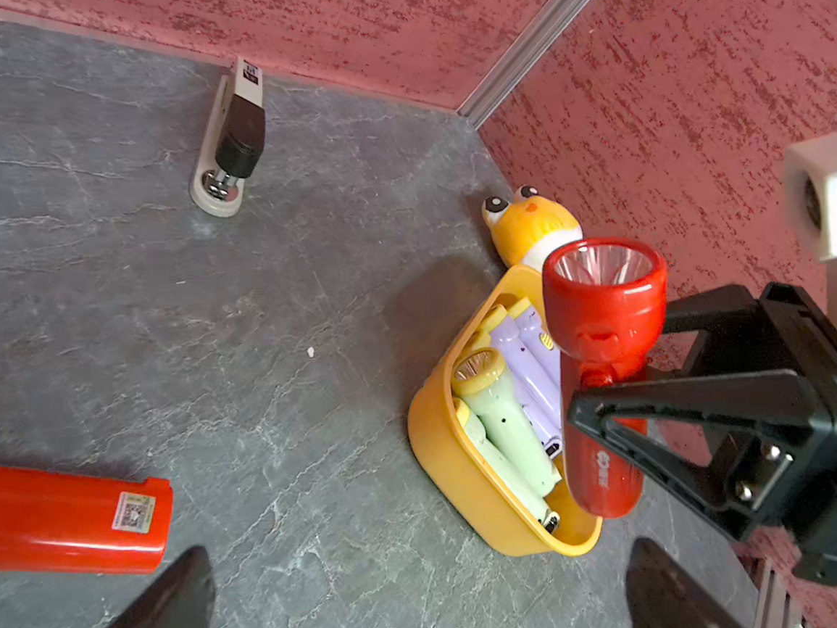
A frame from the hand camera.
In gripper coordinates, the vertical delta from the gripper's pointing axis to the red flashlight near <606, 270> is 0.005 meters up.
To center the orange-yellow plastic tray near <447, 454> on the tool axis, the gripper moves 0.019 meters to the right and 0.158 meters down.
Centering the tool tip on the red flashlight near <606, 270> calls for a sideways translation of 0.076 meters to the right.
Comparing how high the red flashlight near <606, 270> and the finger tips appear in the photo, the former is higher.
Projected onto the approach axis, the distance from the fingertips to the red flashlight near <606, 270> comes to 0.118 meters.
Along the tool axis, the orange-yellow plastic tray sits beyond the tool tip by 0.190 meters.
